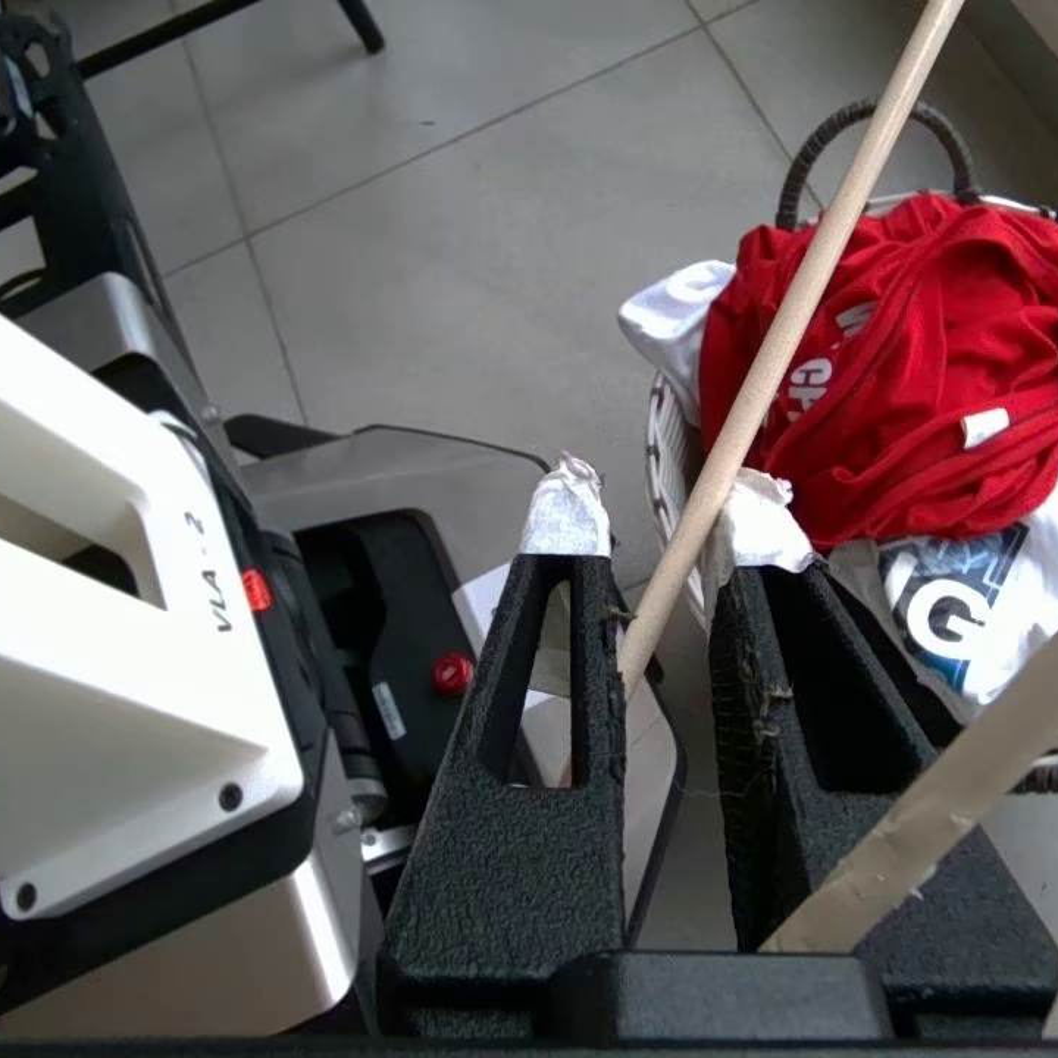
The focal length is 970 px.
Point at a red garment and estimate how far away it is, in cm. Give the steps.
Pixel: (992, 291)
Edge pixels: (866, 538), (1027, 216)
Size in pixels = √((1027 − 866)² + (538 − 216)²) = 360 px
Physical size ≈ 20.2 cm
Distance = focal length × physical size / size in pixels = 970 × 20.2 / 360 = 54.4 cm
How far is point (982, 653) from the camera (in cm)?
51.6
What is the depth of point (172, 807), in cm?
40.1
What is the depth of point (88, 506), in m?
0.402
